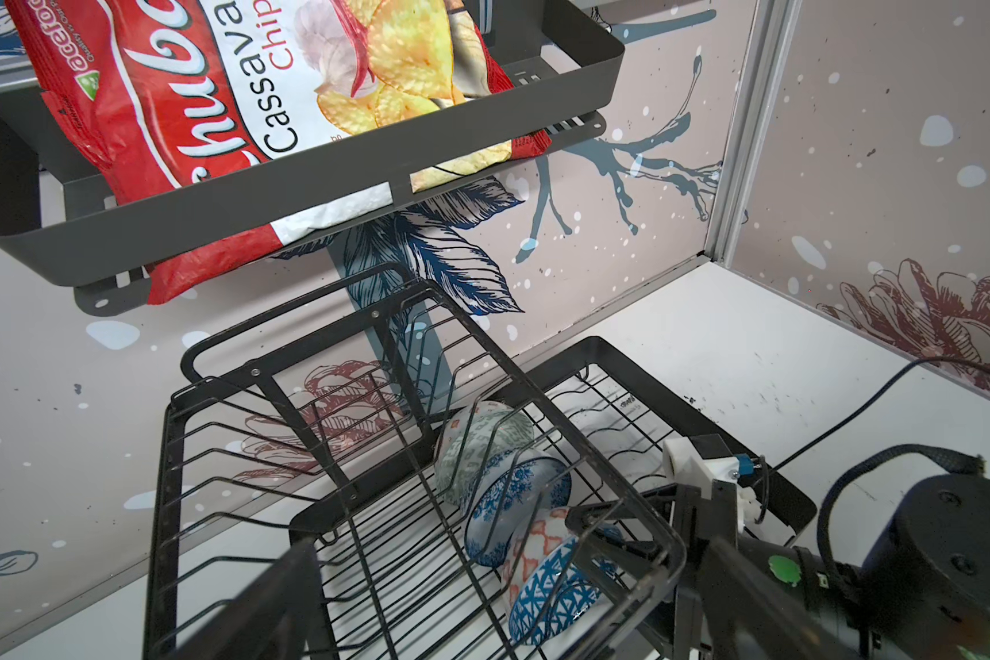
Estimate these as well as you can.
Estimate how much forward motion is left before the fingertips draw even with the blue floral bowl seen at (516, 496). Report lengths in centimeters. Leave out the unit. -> 19.1
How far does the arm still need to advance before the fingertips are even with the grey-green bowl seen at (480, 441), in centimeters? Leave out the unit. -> 23.8
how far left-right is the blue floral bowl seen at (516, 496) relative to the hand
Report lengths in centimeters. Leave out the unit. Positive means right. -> 1.3
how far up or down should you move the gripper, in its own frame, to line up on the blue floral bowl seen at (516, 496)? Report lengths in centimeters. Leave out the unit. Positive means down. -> 19.0
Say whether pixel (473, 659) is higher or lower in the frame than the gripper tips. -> lower
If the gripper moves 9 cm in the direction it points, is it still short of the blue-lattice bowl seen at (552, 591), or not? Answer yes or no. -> yes
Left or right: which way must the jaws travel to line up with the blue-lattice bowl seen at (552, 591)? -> right
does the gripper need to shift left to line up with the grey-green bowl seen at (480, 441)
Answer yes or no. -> yes
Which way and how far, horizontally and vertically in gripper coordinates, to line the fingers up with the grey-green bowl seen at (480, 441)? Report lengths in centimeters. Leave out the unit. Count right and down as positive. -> [-2.1, 17.1]
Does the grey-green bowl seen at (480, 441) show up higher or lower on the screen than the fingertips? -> higher
